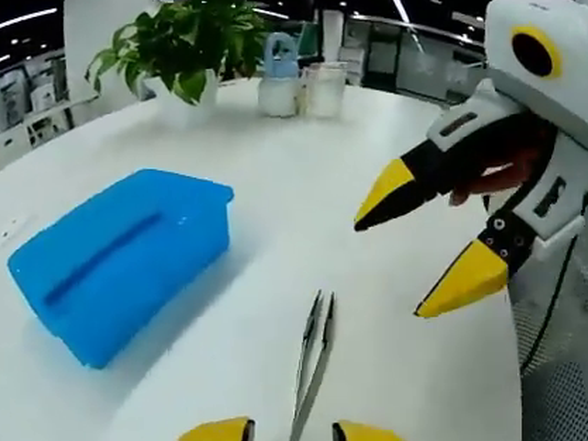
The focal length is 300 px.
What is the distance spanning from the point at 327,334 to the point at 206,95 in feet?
1.91

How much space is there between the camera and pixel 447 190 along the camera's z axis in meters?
0.17

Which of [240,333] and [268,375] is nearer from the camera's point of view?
[268,375]

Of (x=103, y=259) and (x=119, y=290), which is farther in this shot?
(x=103, y=259)

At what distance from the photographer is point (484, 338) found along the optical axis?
0.18m

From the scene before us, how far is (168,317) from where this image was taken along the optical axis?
185 mm

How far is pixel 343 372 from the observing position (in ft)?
0.52

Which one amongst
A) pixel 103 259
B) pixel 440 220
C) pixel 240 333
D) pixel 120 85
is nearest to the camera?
pixel 240 333

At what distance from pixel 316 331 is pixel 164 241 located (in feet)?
0.38

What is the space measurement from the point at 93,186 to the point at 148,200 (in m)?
0.17

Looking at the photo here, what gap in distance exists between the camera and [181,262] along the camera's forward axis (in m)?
0.20

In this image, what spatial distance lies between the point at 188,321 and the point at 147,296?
0.03 m

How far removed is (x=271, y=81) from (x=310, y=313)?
59.4 centimetres

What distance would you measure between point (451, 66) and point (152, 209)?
604.3 centimetres

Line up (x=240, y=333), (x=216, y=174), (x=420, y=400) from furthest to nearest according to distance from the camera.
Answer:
(x=216, y=174) > (x=240, y=333) > (x=420, y=400)

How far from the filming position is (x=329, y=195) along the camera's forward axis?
0.34 meters

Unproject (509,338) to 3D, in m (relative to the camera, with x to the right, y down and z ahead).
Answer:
(0.171, 0.084, 0.175)

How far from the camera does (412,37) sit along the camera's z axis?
4526 mm

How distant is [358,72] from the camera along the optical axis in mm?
5197

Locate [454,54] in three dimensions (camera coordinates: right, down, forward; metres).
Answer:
(2.930, -3.304, 4.392)

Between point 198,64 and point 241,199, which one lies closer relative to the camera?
point 241,199

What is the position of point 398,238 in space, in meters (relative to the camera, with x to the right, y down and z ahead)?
(0.101, 0.016, 0.276)

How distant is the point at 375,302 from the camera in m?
0.21
